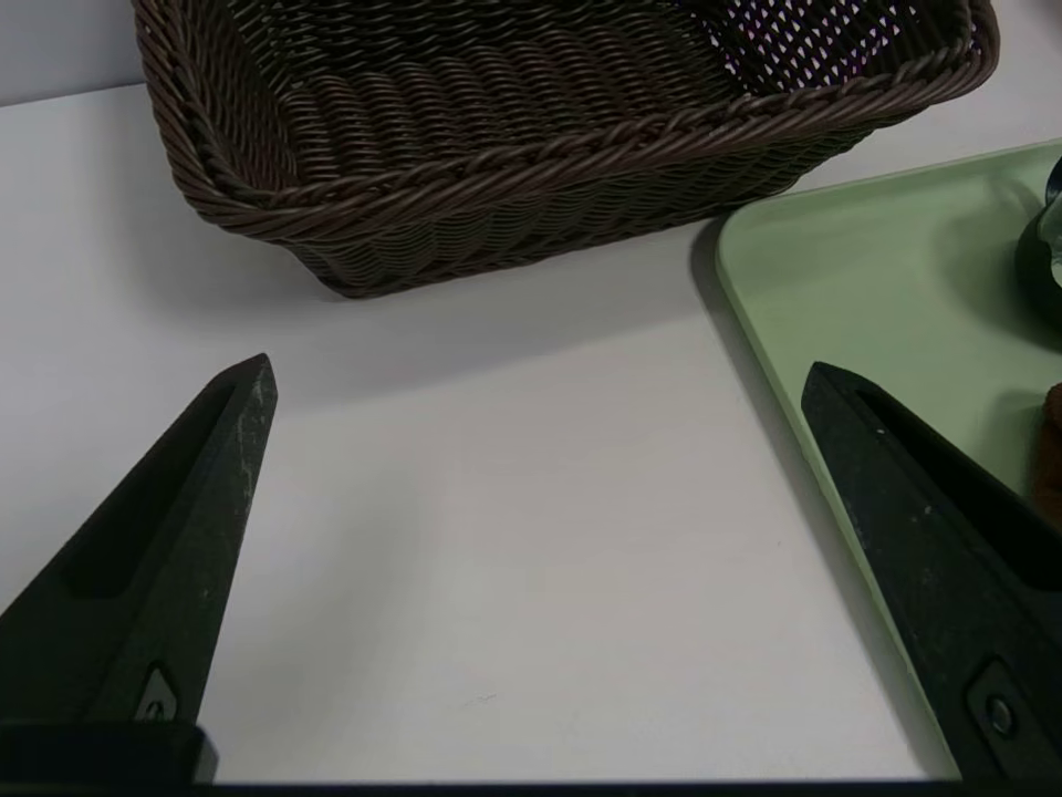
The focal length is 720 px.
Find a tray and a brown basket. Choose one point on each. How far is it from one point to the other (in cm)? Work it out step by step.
Tray: pixel (863, 264), depth ≈ 32.5 cm
Brown basket: pixel (435, 140), depth ≈ 34.4 cm
Difference in the image plane ≈ 20.7 cm
Depth difference = 34.4 - 32.5 = 1.9 cm
Straight-line distance = sqrt(difference in the image plane^2 + depth difference^2) = sqrt(20.7^2 + 1.9^2) = 20.8 cm
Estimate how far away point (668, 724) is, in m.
0.242
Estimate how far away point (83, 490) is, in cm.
27.9
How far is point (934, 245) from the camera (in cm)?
33.1
